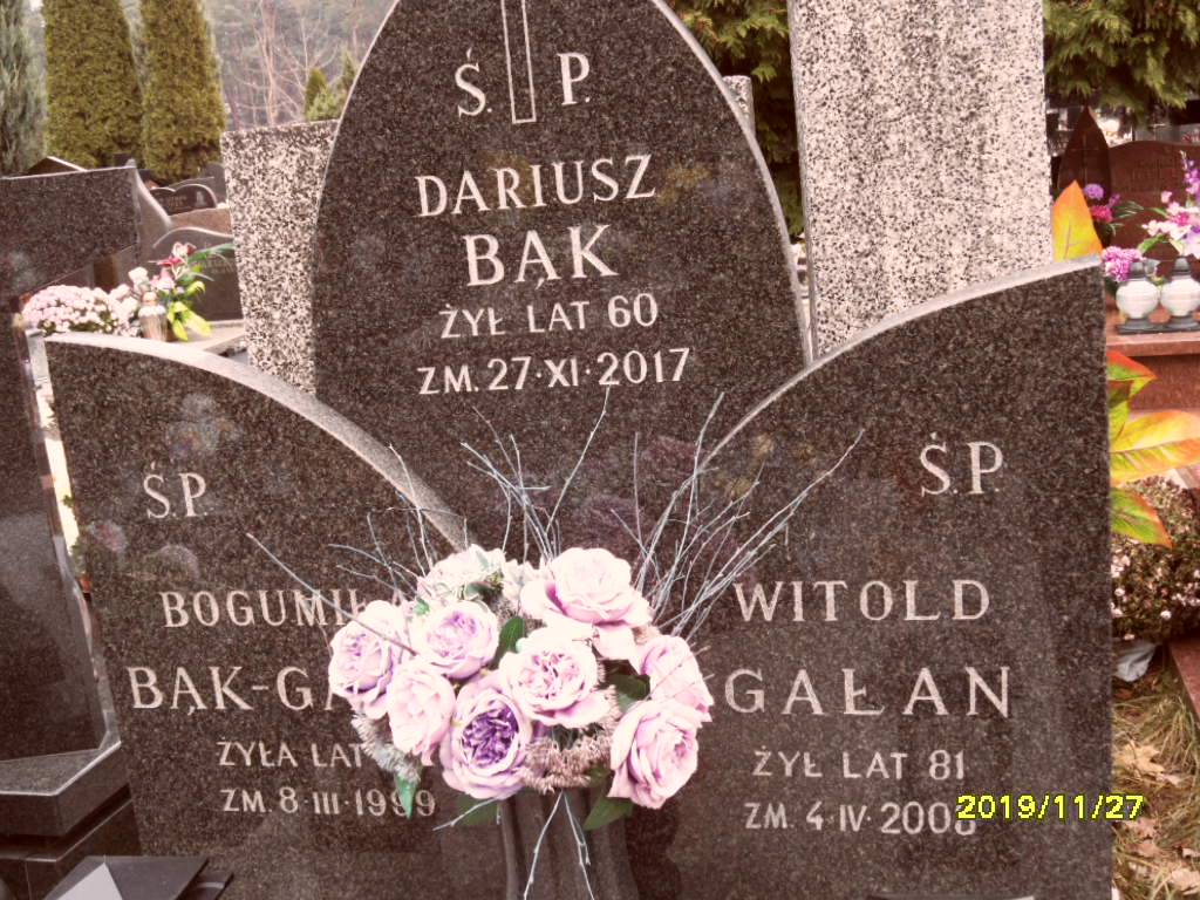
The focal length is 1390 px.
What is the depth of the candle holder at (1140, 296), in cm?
475.0
